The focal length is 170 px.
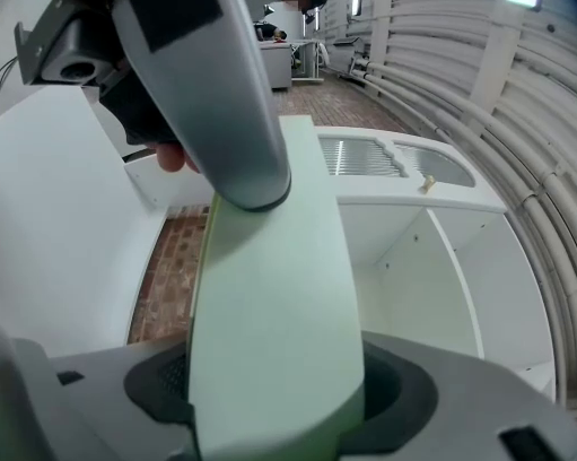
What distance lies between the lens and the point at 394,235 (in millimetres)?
361

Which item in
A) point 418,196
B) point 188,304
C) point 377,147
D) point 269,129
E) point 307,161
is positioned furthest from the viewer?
point 188,304

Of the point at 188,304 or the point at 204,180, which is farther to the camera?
the point at 204,180

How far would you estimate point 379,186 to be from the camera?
0.281 meters

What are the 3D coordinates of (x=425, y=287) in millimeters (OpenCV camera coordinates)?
(264, 102, 273)

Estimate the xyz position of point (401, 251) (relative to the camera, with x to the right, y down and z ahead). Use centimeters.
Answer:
(25.9, 4.3, 35.8)

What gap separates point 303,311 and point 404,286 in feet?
1.306

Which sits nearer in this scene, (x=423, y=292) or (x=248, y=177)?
(x=248, y=177)

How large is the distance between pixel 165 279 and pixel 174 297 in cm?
9.0

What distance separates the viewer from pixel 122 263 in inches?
17.71

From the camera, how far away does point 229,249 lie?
2.42 inches

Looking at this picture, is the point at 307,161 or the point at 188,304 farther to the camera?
the point at 188,304

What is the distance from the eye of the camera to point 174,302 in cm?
47.0

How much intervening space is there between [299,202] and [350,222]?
26.7cm

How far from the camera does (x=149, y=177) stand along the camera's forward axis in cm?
50.7

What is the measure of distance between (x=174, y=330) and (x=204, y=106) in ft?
2.006

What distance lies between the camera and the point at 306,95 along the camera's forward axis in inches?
70.35

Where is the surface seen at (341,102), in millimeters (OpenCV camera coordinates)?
(594, -1398, 1637)

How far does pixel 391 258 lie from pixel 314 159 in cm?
39.4

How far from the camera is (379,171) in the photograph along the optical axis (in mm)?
328

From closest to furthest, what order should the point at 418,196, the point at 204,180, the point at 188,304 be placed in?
the point at 418,196 → the point at 188,304 → the point at 204,180

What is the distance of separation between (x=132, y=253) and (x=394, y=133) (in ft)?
3.177

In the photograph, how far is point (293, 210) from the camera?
0.239 feet
